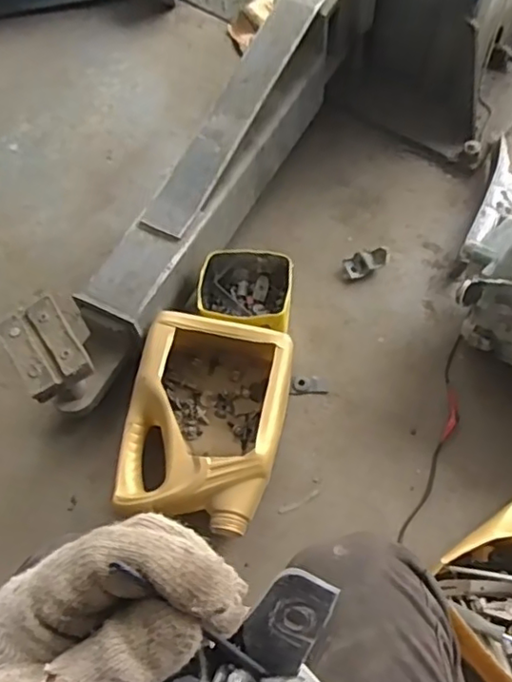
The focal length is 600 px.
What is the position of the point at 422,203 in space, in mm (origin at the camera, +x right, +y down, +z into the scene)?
(287, -225, 1096)

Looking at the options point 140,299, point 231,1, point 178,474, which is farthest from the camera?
point 231,1

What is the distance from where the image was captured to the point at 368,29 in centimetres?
116.0

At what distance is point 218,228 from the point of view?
3.249 feet

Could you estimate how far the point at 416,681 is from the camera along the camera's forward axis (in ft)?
1.197

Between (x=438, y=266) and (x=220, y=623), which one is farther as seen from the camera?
(x=438, y=266)

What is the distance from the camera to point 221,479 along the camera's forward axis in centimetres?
75.3

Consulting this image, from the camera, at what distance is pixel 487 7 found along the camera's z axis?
42.82 inches

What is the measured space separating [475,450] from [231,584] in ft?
2.423

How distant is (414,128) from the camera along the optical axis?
1.169 metres

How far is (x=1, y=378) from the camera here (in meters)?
0.937

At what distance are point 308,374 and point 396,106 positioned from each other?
1.829 ft

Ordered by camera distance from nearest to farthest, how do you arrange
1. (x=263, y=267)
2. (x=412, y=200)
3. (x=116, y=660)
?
(x=116, y=660), (x=263, y=267), (x=412, y=200)

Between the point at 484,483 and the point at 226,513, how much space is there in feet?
1.202

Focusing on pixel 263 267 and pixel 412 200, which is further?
pixel 412 200

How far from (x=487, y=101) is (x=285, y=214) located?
446 millimetres

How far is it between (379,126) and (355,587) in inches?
38.64

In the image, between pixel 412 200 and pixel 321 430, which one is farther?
pixel 412 200

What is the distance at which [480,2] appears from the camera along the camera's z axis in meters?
1.063

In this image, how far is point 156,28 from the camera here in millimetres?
1376

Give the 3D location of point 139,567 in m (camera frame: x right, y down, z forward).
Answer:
(-0.038, 0.074, 0.184)

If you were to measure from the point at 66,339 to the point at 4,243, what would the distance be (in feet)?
1.323

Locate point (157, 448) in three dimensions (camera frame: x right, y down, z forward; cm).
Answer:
(-13.6, 15.5, 82.0)
